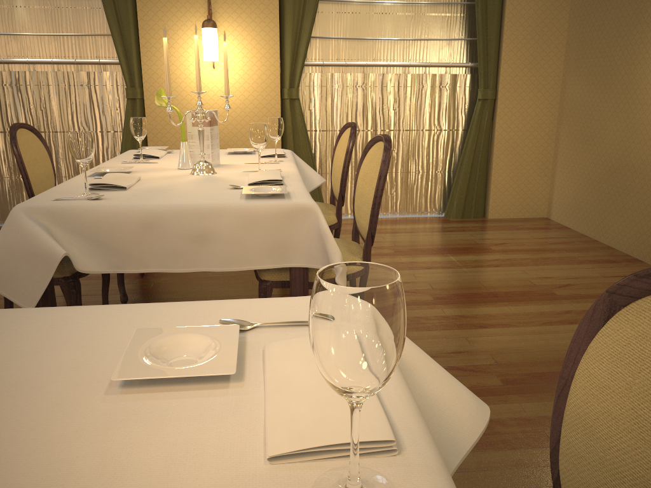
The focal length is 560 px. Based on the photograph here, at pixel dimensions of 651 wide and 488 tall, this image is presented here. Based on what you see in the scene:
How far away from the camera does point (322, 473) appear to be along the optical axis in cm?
58

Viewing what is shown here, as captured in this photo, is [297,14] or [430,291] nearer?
[430,291]

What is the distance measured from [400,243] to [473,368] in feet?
6.45

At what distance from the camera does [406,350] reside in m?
1.01

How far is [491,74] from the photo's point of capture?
15.6 ft

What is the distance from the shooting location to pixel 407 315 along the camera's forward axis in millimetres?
2923

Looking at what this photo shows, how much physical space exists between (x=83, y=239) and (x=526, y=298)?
2328 mm

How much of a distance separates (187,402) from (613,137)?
4.23 m

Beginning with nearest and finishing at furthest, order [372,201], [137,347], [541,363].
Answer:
[137,347] < [372,201] < [541,363]

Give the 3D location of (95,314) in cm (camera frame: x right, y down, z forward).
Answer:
(-40, 12, 98)

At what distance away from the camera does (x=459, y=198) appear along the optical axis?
502cm

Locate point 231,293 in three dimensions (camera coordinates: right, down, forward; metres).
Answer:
(-0.54, 0.28, 3.23)

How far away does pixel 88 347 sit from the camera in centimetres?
86

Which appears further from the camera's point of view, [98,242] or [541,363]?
[541,363]

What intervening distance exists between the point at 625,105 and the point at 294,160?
8.19 ft

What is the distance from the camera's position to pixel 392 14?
4750 millimetres

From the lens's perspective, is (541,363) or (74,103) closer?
(541,363)

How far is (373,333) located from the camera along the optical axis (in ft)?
1.52

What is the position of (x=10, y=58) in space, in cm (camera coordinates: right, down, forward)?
(-252, -149, 451)

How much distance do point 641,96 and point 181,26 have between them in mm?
3377

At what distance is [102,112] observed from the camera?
4.64 metres

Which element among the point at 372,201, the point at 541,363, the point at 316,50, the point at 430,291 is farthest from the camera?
the point at 316,50

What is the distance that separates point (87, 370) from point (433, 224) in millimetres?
4273
